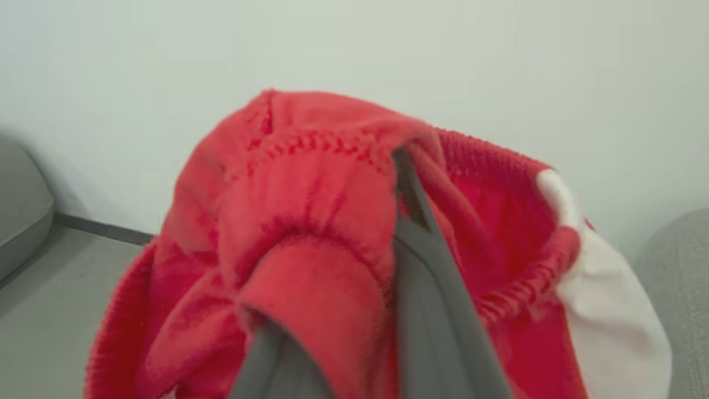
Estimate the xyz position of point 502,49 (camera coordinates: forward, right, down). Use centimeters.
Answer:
(46.3, 15.2, -15.4)

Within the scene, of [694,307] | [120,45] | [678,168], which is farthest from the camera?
[120,45]

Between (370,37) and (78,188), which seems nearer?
(370,37)

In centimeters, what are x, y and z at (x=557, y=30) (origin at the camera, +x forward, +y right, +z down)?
(43.0, 19.5, -16.2)

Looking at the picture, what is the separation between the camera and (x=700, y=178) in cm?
45.7

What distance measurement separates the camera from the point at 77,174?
1006 millimetres

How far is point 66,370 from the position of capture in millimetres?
824

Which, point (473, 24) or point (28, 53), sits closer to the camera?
point (473, 24)

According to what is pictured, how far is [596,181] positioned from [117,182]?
884 mm

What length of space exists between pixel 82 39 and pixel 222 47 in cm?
30.2

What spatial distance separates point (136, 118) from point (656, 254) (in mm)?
786

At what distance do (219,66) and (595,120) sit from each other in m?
0.490

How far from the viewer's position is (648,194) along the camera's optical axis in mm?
492

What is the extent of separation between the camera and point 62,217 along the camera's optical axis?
115.7 centimetres

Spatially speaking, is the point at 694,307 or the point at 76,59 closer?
the point at 694,307

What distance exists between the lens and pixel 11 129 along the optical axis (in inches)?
39.18

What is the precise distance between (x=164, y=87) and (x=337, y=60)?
334 mm

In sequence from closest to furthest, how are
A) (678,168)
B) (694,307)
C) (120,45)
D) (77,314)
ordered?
(694,307) → (678,168) → (120,45) → (77,314)

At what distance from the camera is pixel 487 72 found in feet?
1.595

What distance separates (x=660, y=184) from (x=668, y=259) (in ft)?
0.378

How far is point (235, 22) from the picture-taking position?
59.2cm

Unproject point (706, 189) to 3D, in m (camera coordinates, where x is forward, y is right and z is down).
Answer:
(0.461, 0.351, -0.010)

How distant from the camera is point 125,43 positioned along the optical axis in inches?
27.93
